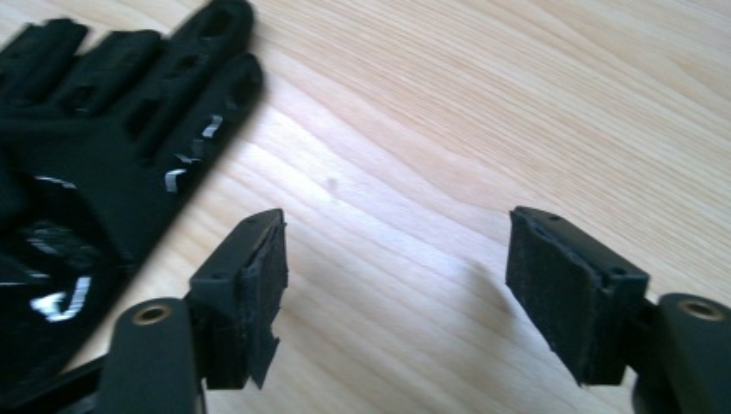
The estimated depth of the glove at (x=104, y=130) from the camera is 123 millimeters.
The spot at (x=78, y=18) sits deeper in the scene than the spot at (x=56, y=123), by 43 millimeters.
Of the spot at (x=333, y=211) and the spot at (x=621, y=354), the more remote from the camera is the spot at (x=333, y=211).
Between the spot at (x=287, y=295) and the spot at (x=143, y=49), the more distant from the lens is the spot at (x=143, y=49).
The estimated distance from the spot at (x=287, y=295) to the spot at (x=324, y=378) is 25 millimeters.
